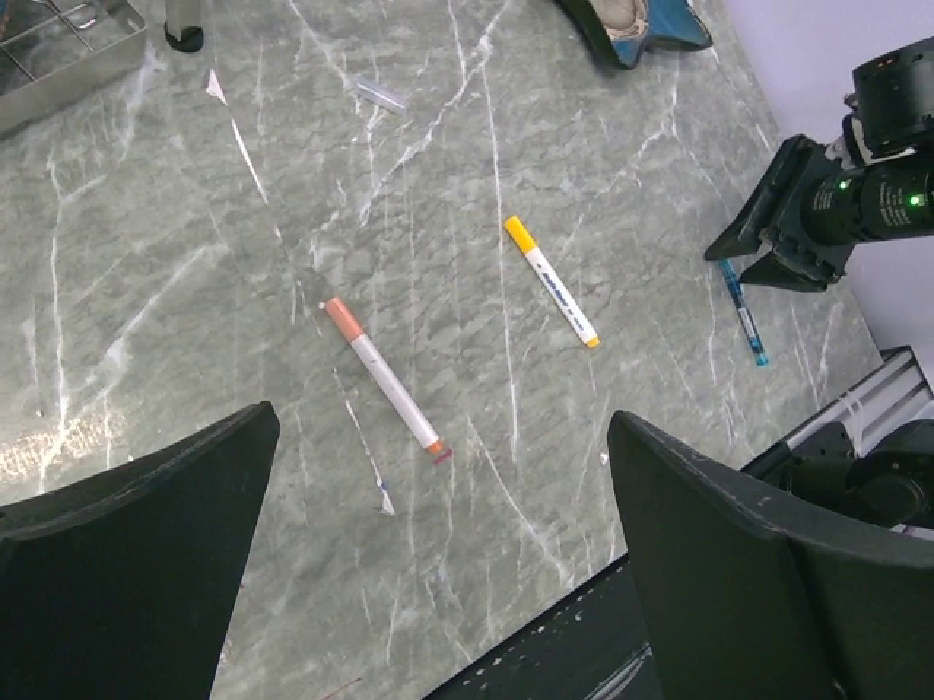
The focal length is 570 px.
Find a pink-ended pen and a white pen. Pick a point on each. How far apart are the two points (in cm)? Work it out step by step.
Pink-ended pen: at (336, 306), depth ≈ 37.3 cm
White pen: at (523, 239), depth ≈ 45.1 cm
Gap across the image ≈ 14.3 cm
Depth gap = 45.1 − 37.3 = 7.8 cm
Straight-line distance = √(gap across the image² + depth gap²) = √(14.3² + 7.8²) = 16.3 cm
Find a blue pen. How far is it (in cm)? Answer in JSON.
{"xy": [734, 288], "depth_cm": 55.8}
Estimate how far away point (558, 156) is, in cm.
49.7
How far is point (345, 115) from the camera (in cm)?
41.5
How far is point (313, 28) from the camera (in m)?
0.42
